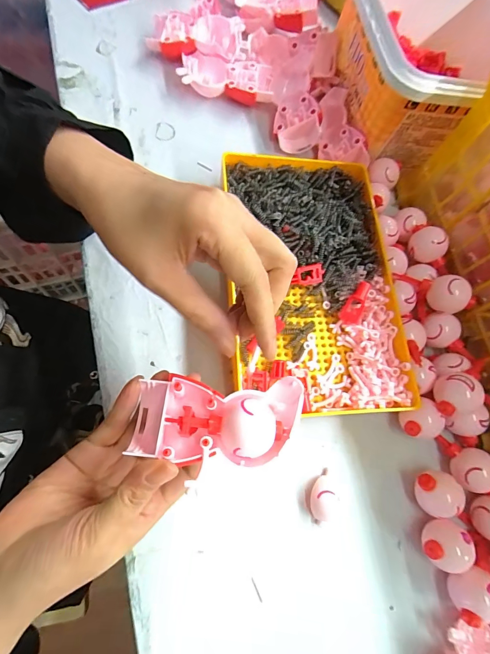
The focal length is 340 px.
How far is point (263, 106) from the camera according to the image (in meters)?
0.387

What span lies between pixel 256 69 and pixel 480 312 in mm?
348

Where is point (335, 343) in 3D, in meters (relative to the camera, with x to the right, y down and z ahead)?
(0.081, 0.015, 0.303)

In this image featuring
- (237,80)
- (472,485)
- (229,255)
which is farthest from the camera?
(237,80)

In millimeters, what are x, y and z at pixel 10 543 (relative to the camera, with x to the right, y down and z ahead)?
(-129, 119, 185)

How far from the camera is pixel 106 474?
0.218 m

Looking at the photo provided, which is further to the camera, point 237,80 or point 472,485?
point 237,80

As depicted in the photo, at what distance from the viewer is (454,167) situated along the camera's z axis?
33.2 cm

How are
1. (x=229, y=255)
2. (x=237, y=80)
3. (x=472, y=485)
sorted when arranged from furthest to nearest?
(x=237, y=80), (x=472, y=485), (x=229, y=255)

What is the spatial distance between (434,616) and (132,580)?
230 mm

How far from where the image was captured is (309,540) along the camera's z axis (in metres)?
0.259

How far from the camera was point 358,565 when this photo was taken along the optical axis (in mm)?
261

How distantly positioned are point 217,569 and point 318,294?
23.4 centimetres

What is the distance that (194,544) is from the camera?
244 millimetres

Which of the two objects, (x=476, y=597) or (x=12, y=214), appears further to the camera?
(x=12, y=214)

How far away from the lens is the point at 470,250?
1.026ft

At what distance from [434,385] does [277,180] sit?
23.7cm

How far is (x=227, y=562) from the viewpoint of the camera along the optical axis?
24.5 cm

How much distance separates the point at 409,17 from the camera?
0.405 m

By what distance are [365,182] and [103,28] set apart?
35.7cm

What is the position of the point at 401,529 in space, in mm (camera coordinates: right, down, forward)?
(128, 165, 274)

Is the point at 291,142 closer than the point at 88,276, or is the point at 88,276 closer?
the point at 88,276

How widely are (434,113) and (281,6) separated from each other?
0.265 m
